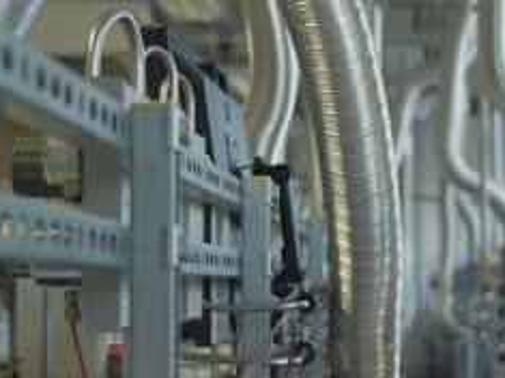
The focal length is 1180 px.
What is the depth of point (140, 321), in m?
1.237
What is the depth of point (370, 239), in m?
1.693
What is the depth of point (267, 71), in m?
2.444
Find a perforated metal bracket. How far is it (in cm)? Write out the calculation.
Pixel: (207, 181)
Edge pixels: (177, 160), (241, 202)
Size in the image = sqrt((241 - 177)**2 + (202 - 160)**2) = 77 px
True size ~ 9.7 cm
Depth = focal length * true size / size in the image = 1180 * 9.7 / 77 = 148.6 cm
